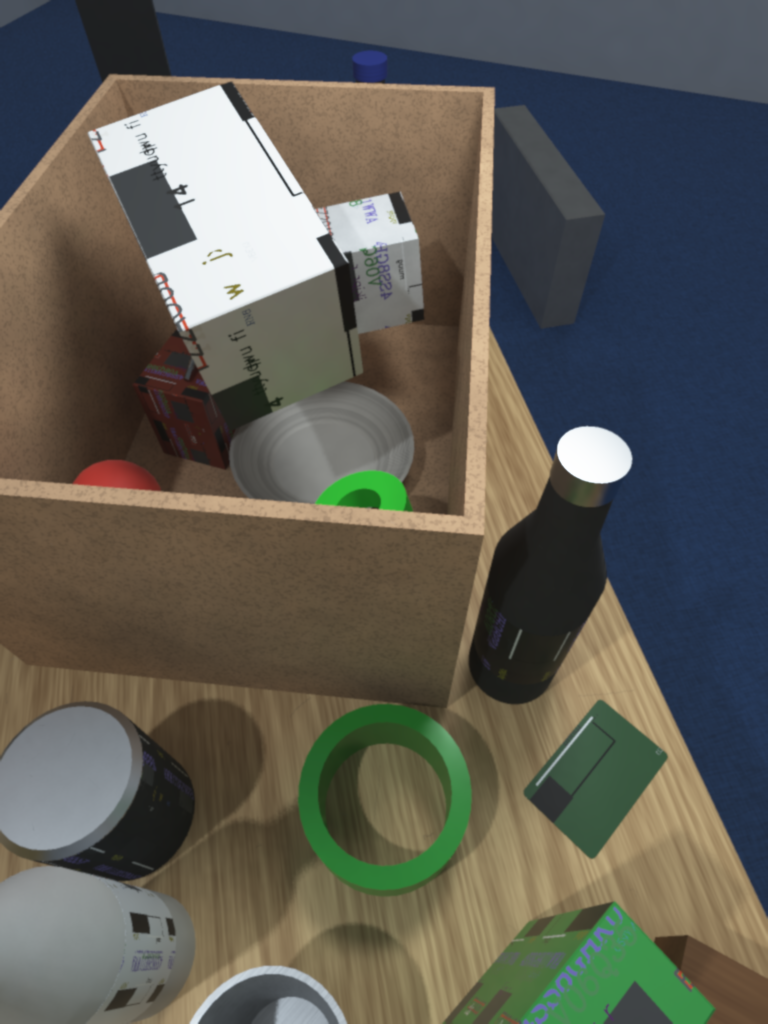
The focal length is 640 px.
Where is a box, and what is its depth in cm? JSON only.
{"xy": [234, 252], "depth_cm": 33.3}
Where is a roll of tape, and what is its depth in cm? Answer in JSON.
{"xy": [360, 737], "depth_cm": 40.0}
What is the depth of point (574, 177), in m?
1.739
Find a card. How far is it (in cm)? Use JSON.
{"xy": [595, 777], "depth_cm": 41.0}
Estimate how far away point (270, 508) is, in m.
0.265
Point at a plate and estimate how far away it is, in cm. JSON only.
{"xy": [320, 444], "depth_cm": 56.3}
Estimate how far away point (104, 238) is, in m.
0.499
